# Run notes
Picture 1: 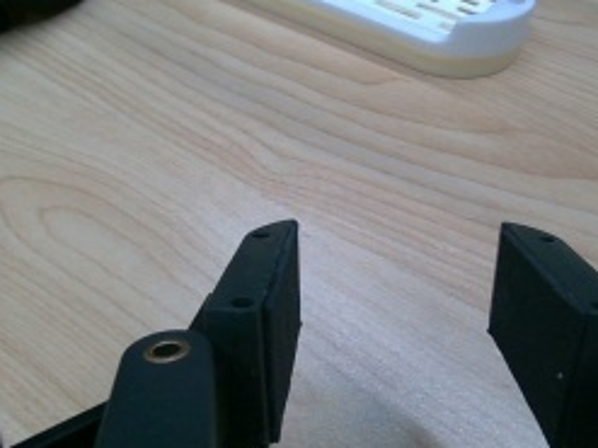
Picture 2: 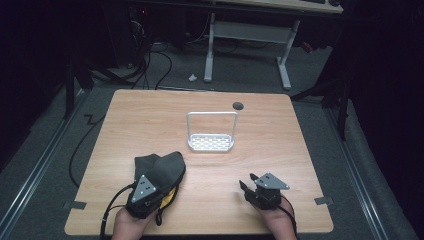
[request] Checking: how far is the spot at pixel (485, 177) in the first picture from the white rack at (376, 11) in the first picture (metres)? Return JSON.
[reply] {"value_m": 0.093}
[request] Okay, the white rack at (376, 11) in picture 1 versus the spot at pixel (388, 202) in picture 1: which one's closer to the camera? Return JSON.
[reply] {"value": "spot at pixel (388, 202) in picture 1"}
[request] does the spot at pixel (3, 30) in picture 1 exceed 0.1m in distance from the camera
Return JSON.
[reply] {"value": true}
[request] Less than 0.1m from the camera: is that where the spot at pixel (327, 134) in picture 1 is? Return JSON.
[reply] {"value": false}
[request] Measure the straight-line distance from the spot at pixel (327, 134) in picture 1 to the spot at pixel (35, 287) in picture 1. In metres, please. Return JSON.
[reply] {"value_m": 0.106}
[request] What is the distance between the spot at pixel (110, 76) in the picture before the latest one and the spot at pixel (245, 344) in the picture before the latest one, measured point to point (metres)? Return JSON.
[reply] {"value_m": 0.173}
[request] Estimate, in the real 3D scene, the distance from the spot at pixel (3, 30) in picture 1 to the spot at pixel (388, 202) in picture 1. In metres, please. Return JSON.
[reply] {"value_m": 0.182}
